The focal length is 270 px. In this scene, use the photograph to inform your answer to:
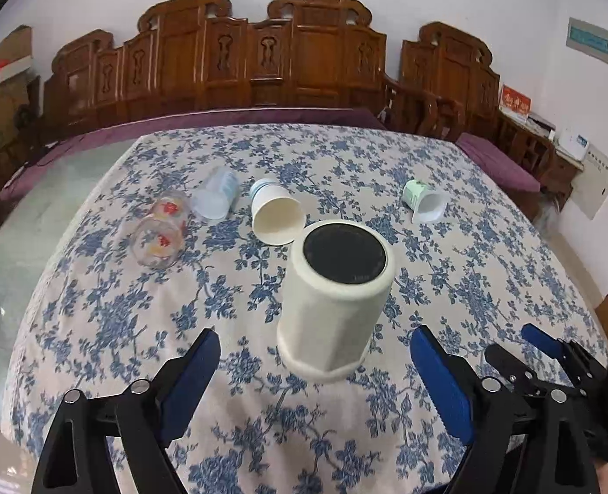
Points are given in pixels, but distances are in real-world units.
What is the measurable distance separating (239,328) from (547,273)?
0.548 metres

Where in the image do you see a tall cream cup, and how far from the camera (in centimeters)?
(334, 306), 15.3 centimeters

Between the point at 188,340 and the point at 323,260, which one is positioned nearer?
the point at 323,260

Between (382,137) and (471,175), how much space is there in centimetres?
27.3

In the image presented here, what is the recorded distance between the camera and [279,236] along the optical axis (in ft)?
1.163

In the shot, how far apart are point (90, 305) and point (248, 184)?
32.5 cm

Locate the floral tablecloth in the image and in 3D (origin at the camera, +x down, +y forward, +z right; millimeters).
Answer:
[469,275], at (41, 343, 245)

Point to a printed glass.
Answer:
[161, 234]

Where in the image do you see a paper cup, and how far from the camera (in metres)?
[275,219], 0.340 metres

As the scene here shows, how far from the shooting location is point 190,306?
11.12 inches

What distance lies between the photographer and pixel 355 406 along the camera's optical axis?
0.216 meters

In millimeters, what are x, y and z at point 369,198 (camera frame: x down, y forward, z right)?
(-86, 459, 115)

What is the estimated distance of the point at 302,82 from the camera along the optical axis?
116.9 cm

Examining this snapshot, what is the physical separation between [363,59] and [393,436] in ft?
4.875

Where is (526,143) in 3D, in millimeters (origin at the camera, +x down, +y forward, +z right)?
(-590, 1018, 1208)

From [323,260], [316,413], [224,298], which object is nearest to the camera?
[323,260]

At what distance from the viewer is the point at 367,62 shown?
1.124 metres

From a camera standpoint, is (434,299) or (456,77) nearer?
(434,299)

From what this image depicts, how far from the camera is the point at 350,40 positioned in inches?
41.59

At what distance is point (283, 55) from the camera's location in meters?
1.089

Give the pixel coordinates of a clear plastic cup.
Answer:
(216, 194)

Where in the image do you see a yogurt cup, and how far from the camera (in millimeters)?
(423, 201), 400 millimeters

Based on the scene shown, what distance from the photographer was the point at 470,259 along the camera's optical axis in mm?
368
